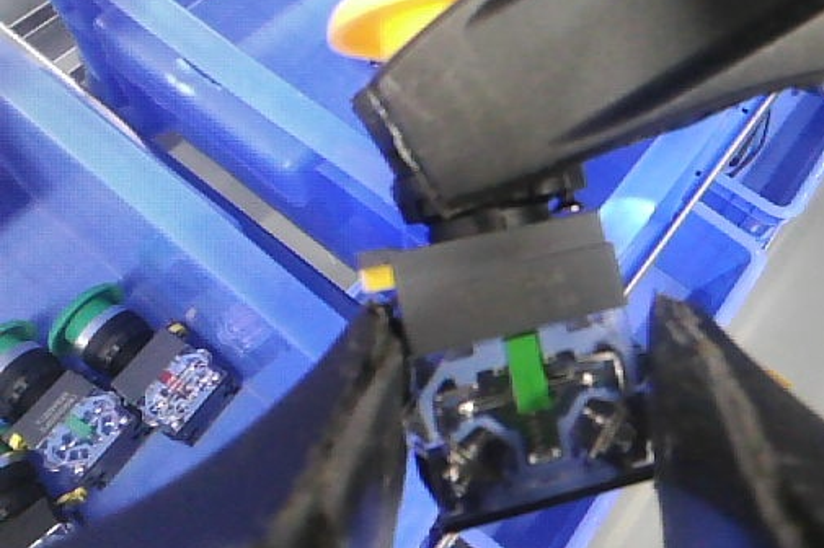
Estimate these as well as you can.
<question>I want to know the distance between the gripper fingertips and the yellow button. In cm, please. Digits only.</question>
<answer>2.8</answer>
